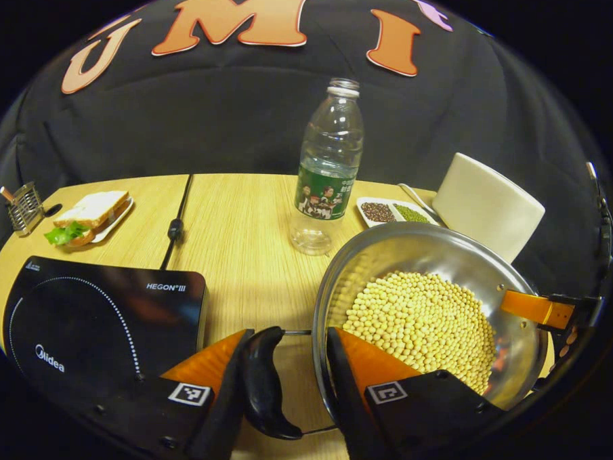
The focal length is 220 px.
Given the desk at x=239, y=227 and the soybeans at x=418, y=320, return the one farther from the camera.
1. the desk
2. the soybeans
1.
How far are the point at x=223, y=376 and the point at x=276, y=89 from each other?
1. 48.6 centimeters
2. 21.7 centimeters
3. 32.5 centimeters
1.
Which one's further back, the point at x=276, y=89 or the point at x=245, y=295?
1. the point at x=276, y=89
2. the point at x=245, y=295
1.
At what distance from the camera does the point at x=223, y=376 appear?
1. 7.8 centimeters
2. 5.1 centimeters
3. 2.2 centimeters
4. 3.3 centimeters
1.
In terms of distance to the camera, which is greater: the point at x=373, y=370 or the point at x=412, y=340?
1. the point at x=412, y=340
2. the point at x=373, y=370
1.
